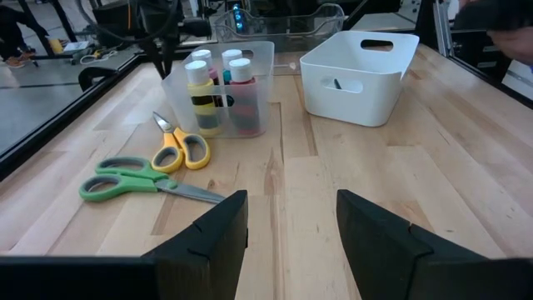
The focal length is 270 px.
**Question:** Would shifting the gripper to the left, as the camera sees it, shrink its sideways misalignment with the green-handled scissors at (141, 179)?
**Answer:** Yes.

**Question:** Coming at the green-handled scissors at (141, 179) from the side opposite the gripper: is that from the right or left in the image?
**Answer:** Left.

